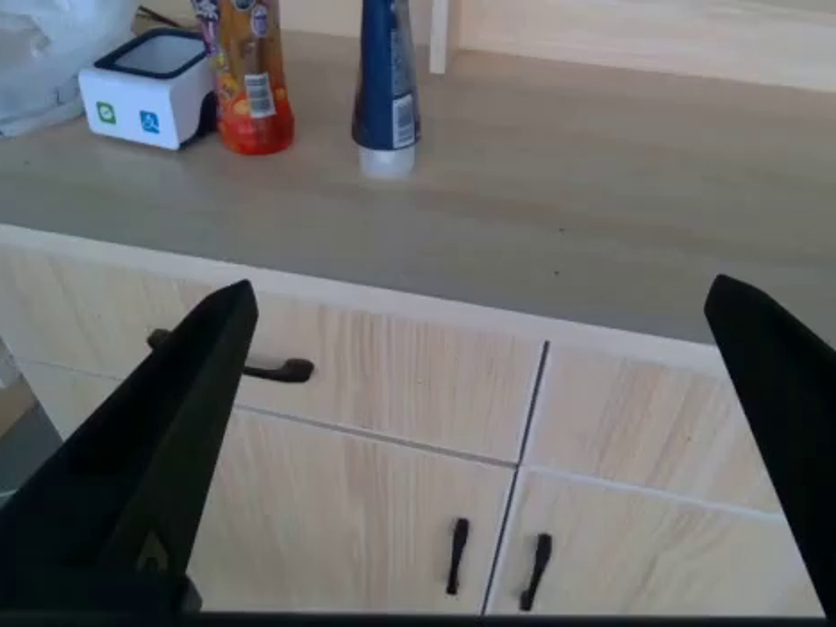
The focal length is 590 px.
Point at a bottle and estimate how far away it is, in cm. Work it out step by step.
Location: (243, 74)
Edge pixels: (216, 79), (283, 70)
Size in pixels = sqrt((283 - 216)^2 + (79 - 70)^2) = 68 px
Physical size ≈ 5.3 cm
Depth = focal length * physical size / size in pixels = 590 * 5.3 / 68 = 46.0 cm
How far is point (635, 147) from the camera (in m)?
0.555
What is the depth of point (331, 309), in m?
0.399
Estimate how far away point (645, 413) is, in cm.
42.3
